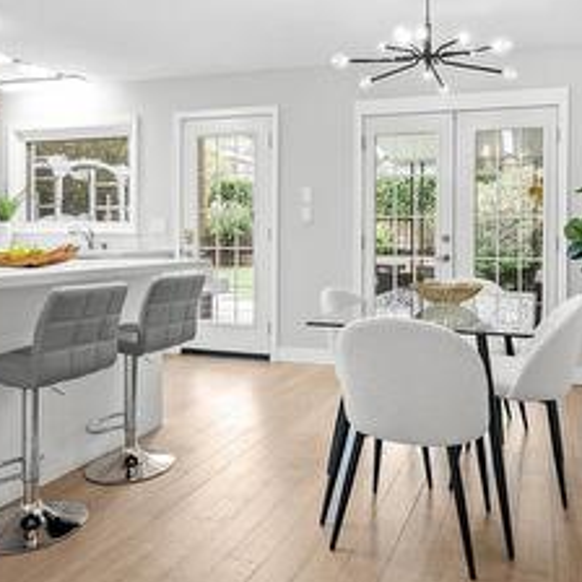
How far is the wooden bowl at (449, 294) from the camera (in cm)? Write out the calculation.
Edge pixels: (416, 290), (481, 290)
Physical size ≈ 28.8 cm
Size in the image = 481 − 416 = 65 px
Focal length ≈ 650 px
Depth = focal length × physical size / size in the image = 650 × 28.8 / 65 = 288.0 cm
